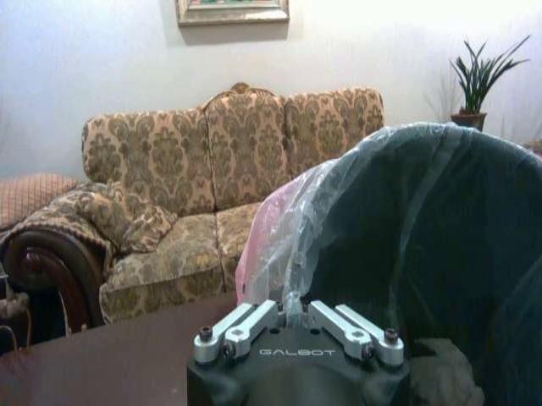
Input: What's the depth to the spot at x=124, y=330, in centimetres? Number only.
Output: 78.4
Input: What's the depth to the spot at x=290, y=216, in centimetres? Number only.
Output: 24.5
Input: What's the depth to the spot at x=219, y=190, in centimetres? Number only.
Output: 179.3
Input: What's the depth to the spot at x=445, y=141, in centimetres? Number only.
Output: 27.0
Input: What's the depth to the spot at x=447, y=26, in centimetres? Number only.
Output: 237.2
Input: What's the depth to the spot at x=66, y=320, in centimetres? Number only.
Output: 119.9
